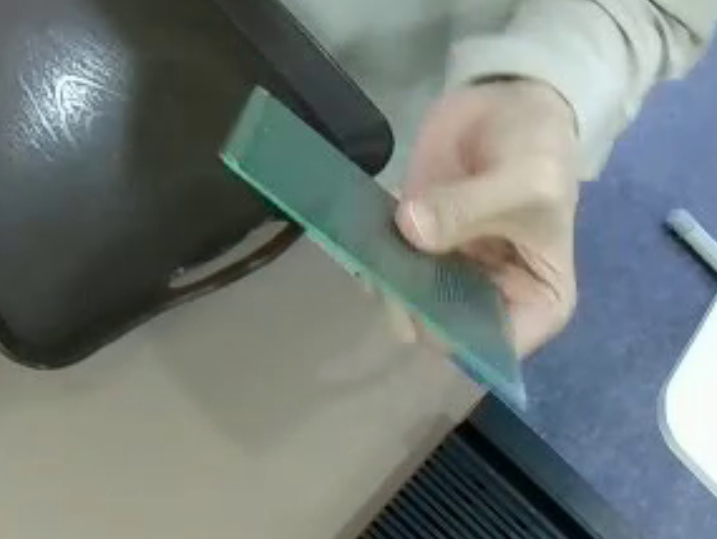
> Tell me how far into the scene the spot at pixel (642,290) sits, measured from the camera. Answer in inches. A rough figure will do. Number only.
76
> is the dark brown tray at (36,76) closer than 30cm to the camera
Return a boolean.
false
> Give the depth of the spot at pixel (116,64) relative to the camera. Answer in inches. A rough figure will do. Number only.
22
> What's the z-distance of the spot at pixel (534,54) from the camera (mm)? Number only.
478
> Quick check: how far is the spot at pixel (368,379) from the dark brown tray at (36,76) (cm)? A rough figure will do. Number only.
34
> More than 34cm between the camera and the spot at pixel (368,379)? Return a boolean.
true
